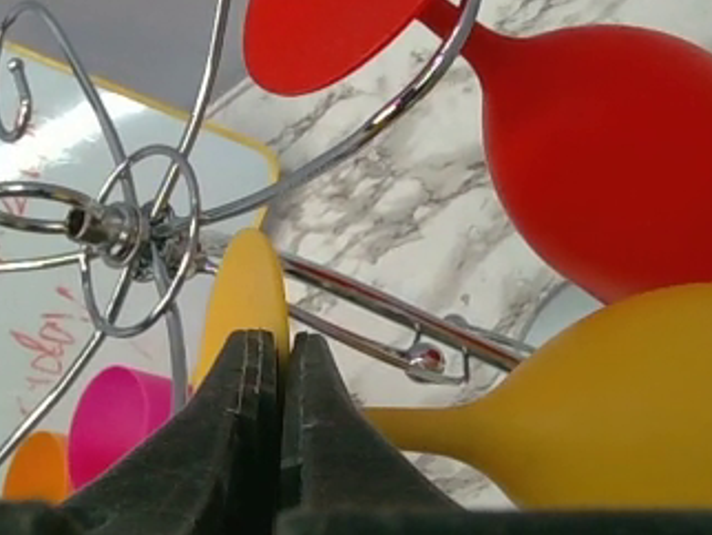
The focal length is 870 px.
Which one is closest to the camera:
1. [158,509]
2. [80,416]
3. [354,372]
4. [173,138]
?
[158,509]

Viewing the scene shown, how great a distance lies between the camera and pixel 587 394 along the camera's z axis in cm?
17.2

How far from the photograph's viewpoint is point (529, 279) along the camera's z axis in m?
0.540

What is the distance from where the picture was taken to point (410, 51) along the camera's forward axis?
66.4cm

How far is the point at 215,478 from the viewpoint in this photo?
0.277ft

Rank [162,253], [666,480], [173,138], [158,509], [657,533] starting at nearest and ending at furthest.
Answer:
1. [657,533]
2. [158,509]
3. [666,480]
4. [162,253]
5. [173,138]

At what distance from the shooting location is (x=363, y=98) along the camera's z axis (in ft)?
2.252

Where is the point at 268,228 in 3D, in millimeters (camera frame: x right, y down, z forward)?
(-74, -33, 726)

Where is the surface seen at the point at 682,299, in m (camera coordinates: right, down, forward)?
(0.068, 0.007, 0.184)

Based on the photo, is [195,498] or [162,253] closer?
[195,498]

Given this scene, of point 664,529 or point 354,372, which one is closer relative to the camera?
point 664,529

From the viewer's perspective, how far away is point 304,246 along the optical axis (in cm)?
68.9

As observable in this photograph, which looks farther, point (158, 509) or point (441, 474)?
point (441, 474)

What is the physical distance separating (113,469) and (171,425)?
0.51 inches

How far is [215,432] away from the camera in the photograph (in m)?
0.097

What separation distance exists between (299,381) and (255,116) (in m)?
0.686

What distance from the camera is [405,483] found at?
84 millimetres

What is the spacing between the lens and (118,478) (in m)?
0.085

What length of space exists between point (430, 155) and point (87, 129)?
272mm

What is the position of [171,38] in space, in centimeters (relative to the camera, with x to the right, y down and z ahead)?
(-16.2, -20.0, 74.5)

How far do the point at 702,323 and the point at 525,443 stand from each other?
4.3 centimetres

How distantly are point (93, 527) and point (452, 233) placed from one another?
52.9 cm

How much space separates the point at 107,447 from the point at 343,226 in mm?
238
